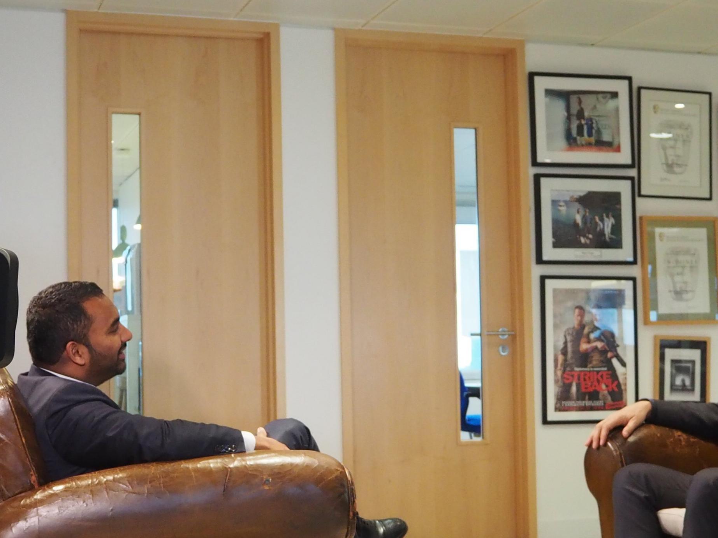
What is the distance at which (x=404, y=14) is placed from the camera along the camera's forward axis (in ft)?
17.3

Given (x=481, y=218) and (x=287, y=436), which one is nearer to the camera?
(x=287, y=436)

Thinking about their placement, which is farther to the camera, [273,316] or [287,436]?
[273,316]

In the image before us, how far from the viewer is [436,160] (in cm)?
557

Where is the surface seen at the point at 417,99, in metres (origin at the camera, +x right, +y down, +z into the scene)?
(0.29, -0.85, 5.56)

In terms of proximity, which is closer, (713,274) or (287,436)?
(287,436)

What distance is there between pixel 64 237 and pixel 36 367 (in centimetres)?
210

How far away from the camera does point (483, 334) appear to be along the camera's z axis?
5.57m

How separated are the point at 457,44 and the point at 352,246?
117cm

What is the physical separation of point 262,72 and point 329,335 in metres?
1.33

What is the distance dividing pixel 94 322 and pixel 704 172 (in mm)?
4063

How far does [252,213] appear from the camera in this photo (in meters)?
5.26

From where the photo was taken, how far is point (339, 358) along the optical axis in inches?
207

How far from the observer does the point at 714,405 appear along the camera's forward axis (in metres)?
3.40

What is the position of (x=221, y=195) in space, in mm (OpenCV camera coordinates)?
(-663, -350, 5218)

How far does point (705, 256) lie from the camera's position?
234 inches

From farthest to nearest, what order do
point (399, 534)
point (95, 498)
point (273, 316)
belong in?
point (273, 316)
point (399, 534)
point (95, 498)

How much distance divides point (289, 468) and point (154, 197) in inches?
118

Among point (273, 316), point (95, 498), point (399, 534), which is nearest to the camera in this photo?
point (95, 498)

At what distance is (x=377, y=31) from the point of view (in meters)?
5.46

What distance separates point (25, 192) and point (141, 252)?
598 millimetres

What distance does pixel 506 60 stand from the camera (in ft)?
18.9

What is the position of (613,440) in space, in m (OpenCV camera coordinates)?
(0.74, 0.51, 3.24)
